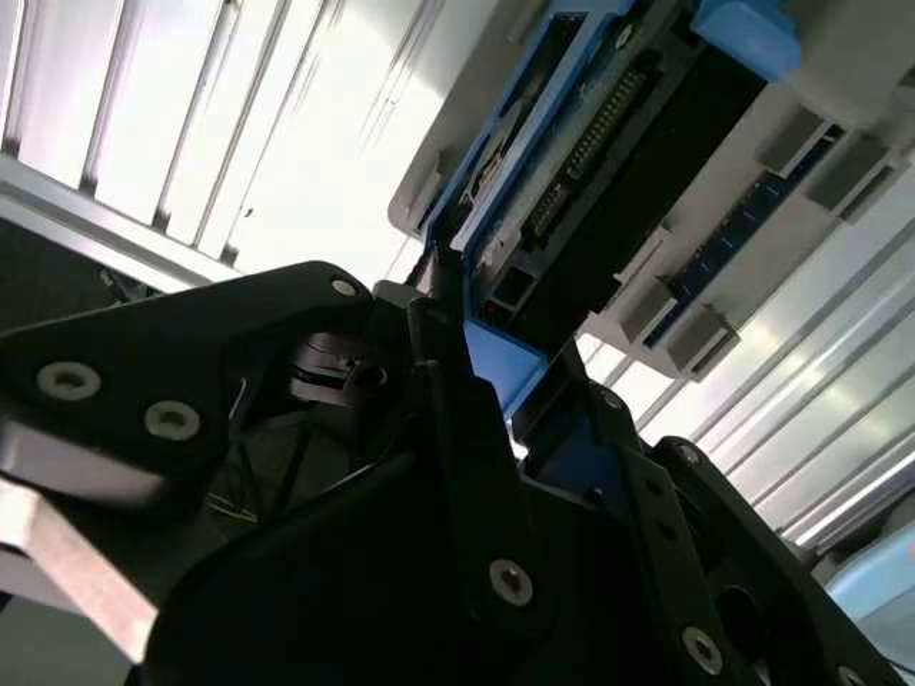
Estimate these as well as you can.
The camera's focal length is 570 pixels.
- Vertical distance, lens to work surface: 30.3 cm.
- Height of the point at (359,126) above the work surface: 0.0 cm.
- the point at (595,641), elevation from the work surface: 26.1 cm.
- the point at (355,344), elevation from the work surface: 21.1 cm.
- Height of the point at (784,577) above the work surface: 24.2 cm.
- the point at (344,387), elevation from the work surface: 21.4 cm.
